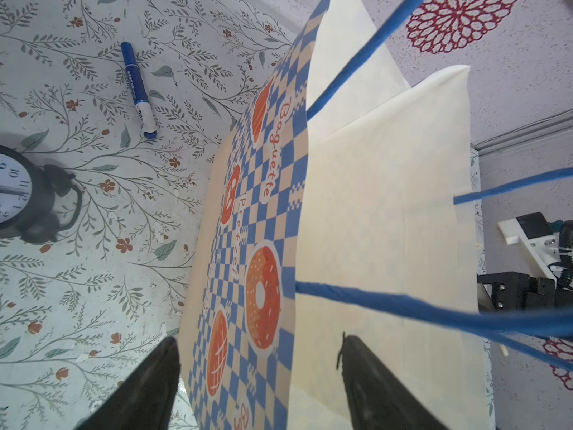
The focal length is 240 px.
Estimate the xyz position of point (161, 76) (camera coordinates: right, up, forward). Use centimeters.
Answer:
(-19.0, 19.7, 34.6)

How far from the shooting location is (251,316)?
12.8 cm

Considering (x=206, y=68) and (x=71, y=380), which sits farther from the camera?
(x=206, y=68)

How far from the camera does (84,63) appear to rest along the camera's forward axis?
295 millimetres

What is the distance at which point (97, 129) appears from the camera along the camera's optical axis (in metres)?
0.293

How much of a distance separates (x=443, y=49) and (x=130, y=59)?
629 millimetres

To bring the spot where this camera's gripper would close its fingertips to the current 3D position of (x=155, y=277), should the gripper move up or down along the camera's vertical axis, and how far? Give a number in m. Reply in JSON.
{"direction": "down", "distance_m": 0.028}

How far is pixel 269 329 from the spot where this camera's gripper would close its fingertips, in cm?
1.6

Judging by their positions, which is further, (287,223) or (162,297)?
(162,297)

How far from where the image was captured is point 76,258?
0.866 feet

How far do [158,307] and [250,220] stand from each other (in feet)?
0.775

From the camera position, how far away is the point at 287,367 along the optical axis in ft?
0.305

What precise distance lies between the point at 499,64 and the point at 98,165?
81.5 cm

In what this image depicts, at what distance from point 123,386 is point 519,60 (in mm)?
826

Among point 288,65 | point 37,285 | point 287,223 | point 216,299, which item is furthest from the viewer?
point 37,285

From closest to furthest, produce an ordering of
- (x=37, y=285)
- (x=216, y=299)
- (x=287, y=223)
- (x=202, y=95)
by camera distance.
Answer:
1. (x=287, y=223)
2. (x=216, y=299)
3. (x=37, y=285)
4. (x=202, y=95)

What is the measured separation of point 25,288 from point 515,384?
1.003 m

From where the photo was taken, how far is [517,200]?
2.480 ft

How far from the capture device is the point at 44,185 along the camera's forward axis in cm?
23.9

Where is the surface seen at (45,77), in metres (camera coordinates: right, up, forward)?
(-0.303, 0.162, 0.271)

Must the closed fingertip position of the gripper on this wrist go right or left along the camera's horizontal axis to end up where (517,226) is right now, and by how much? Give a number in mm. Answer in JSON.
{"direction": "right", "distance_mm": 320}

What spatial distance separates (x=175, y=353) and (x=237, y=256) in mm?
81

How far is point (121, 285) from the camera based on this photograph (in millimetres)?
284

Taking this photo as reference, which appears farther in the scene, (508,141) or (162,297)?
(508,141)

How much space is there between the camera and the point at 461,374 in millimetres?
154

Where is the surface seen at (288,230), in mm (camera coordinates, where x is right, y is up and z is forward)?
(0, -6, 105)

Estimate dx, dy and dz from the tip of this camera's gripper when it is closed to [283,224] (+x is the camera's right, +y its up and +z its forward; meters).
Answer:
(0.008, 0.046, 0.017)
